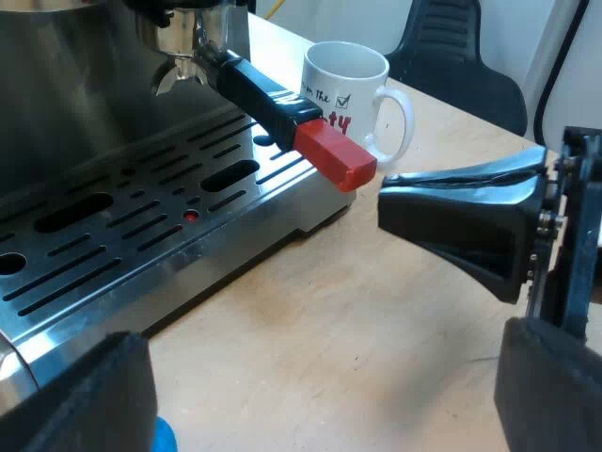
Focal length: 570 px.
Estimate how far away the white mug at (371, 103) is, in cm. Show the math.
Real size ≈ 13.1 cm
Edges: (308, 49), (411, 138)
Size in the image = √((411 - 308)² + (138 - 49)²) = 136 px
Depth = focal length · real size / size in the image = 570 · 13.1 / 136 = 54.9 cm
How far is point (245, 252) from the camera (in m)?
0.414
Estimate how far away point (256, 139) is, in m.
0.489
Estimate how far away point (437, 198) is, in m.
0.248
